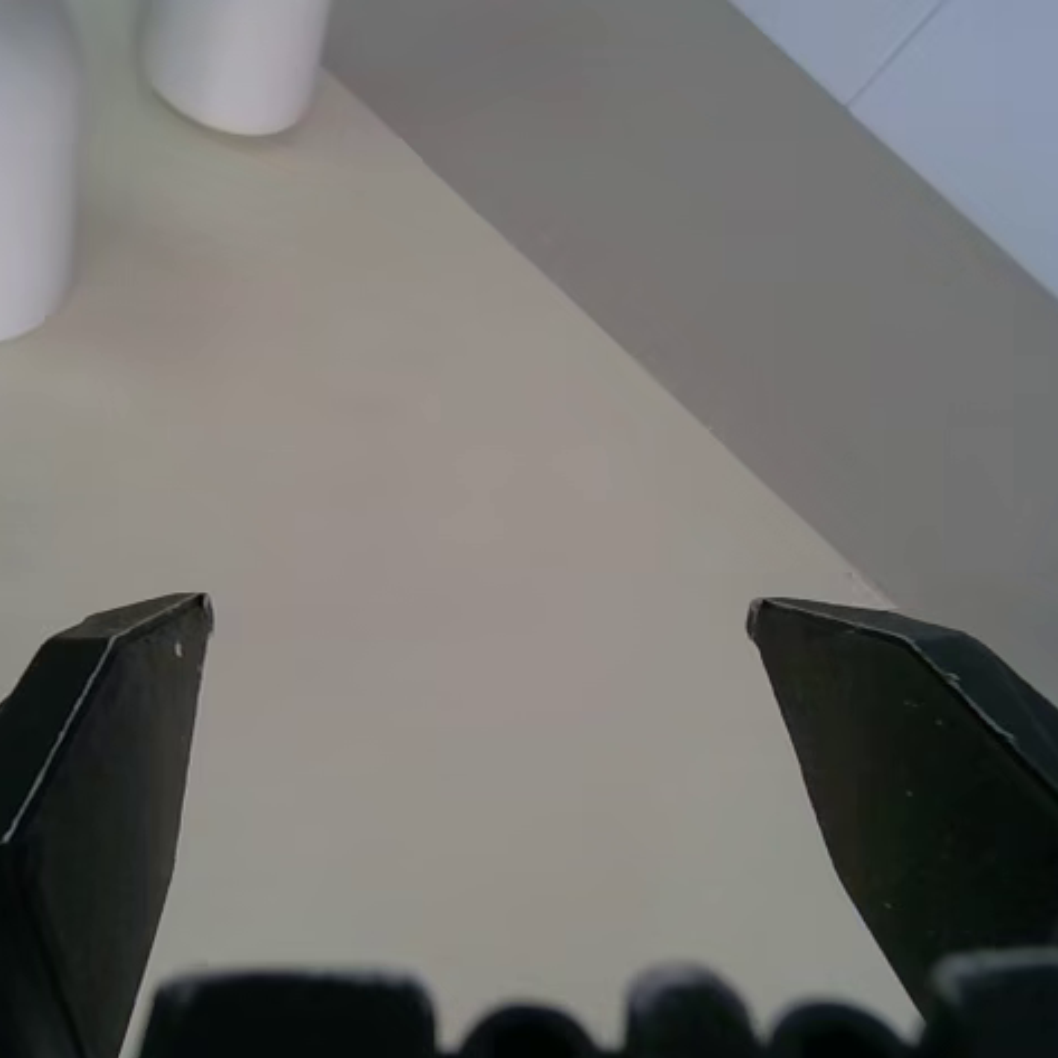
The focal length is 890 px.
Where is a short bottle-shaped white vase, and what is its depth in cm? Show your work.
Location: (231, 61)
Edge pixels: (144, 68), (318, 68)
Size in pixels = 318 − 144 = 174 px
True size ≈ 8.1 cm
Distance = focal length × true size / size in pixels = 890 × 8.1 / 174 = 41.4 cm
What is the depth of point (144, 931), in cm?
7.7
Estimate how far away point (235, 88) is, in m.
0.388
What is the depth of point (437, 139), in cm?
46.8
